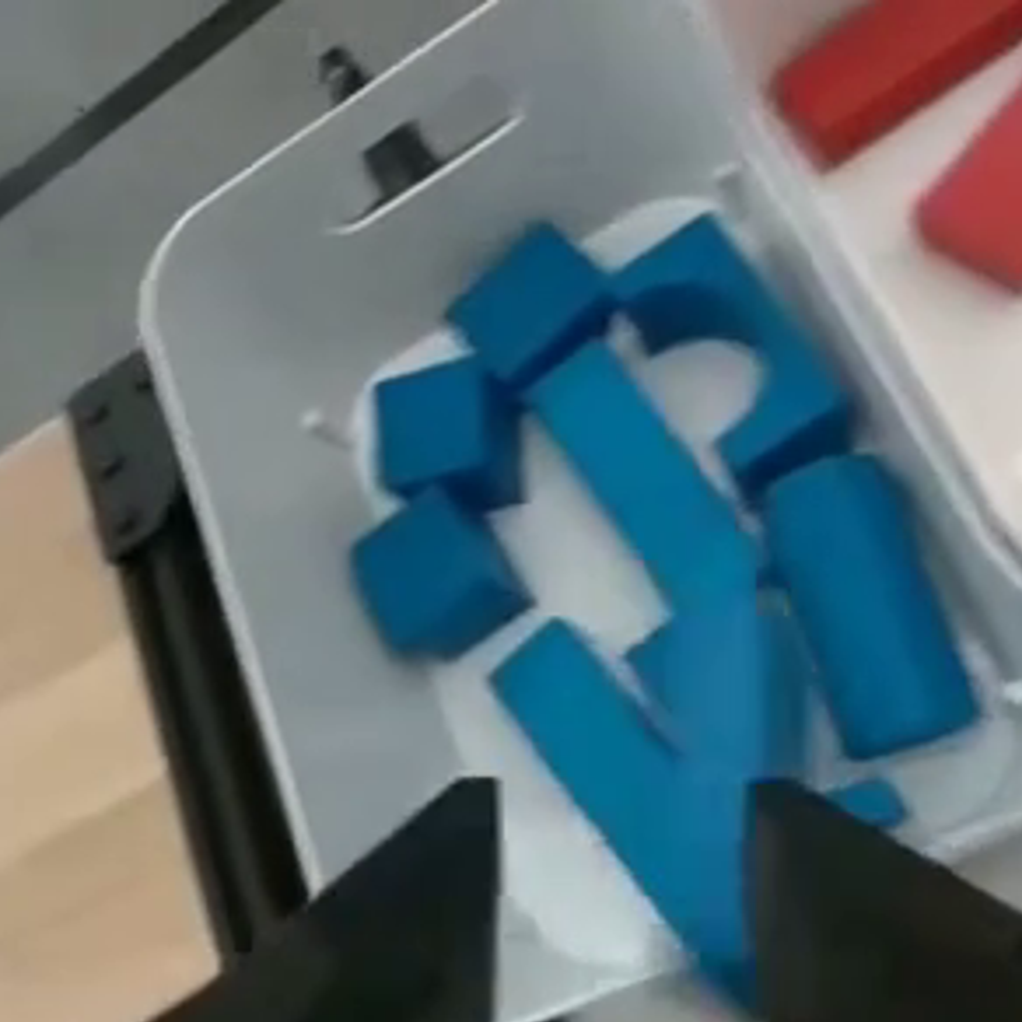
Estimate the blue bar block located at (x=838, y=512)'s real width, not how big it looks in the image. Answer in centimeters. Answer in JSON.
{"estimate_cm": 2.8}
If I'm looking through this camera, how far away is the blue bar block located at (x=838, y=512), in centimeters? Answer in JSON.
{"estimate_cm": 24.0}
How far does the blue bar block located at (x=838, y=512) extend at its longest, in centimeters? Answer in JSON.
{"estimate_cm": 6.2}
